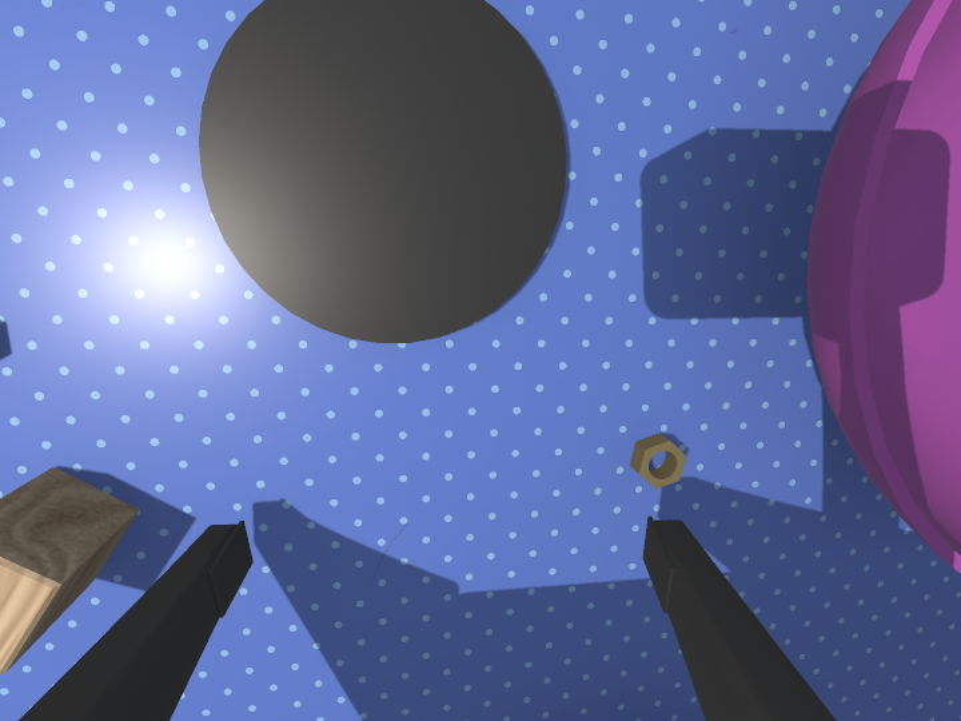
Input: Quick check: fingertips to the nut, along the approach axis, how far (centimetres)? Number only.
Output: 2.7
Input: Advance the TCP 1 cm along its approach direction: would it remain short of the coaster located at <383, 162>? Return a boolean.
Output: True
Input: Along the approach direction, how far must the gripper still advance to reach pixel <282, 194> (centimetres)? Number only.
Output: 2.6
